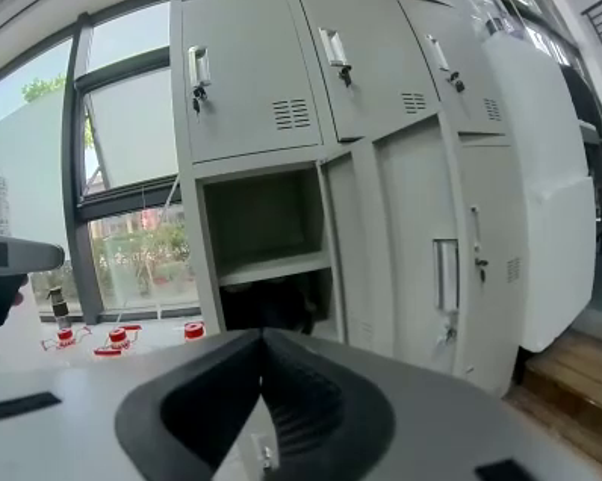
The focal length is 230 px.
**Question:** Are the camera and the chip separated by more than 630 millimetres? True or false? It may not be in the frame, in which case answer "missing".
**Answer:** missing

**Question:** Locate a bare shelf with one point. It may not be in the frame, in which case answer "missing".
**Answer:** (257, 232)

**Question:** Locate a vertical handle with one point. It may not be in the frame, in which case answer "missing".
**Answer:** (439, 268)

